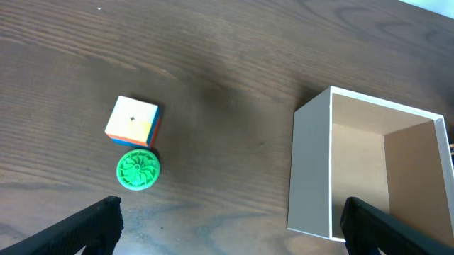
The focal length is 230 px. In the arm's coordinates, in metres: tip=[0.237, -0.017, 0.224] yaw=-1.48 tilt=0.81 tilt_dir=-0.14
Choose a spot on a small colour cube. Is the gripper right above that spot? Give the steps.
Small colour cube: at (131, 127)
Going straight down, the gripper lands at: (186, 206)
Gap right in the image ≈ -0.075 m
Gap up in the image ≈ 0.089 m
Image right, in the arm's axes = (cos(yaw), sin(yaw)) = (cos(-1.48), sin(-1.48)) = (0.091, -0.996)
Image up, in the arm's axes = (-sin(yaw), cos(yaw)) = (0.996, 0.091)
Move = gap right * image right + gap up * image up = -0.075 * (0.091, -0.996) + 0.089 * (0.996, 0.091) = (0.082, 0.083) m
Target = tip + move = (0.237, -0.017) + (0.082, 0.083) = (0.319, 0.066) m
Distance to move = sqrt(0.082^2 + 0.083^2) = 0.117 m
Lined up (within 0.02 m)? 0.117 >= 0.02, so no
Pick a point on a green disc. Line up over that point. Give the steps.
Green disc: at (137, 166)
Going straight down, the gripper lands at: (186, 206)
Gap right in the image ≈ -0.065 m
Gap up in the image ≈ 0.046 m
Image right, in the arm's axes = (cos(yaw), sin(yaw)) = (cos(-1.48), sin(-1.48)) = (0.091, -0.996)
Image up, in the arm's axes = (-sin(yaw), cos(yaw)) = (0.996, 0.091)
Move = gap right * image right + gap up * image up = -0.065 * (0.091, -0.996) + 0.046 * (0.996, 0.091) = (0.040, 0.069) m
Target = tip + move = (0.237, -0.017) + (0.040, 0.069) = (0.277, 0.052) m
Distance to move = sqrt(0.040^2 + 0.069^2) = 0.080 m
Lined up before moving (within 0.02 m)? 0.080 >= 0.02, so no
